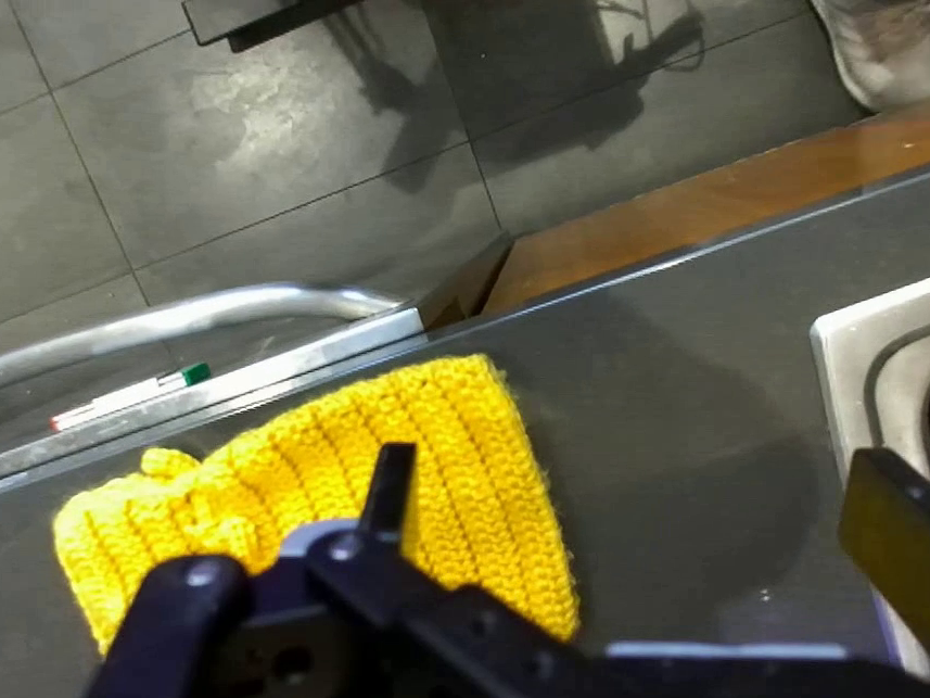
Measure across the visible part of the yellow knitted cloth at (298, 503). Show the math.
True size ~ 27.4 cm
Edge pixels: (60, 511), (547, 496)
Size in the image = sqrt((547 - 60)**2 + (511 - 496)**2) = 487 px
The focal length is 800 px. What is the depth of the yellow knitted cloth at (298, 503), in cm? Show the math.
Depth = focal length * true size / size in the image = 800 * 27.4 / 487 = 45.0 cm
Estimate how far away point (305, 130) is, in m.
1.24
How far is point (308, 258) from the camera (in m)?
1.29
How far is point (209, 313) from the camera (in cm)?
52.4
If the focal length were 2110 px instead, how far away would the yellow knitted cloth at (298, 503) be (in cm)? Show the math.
Depth = focal length * true size / size in the image = 2110 * 27.4 / 487 = 118.7 cm
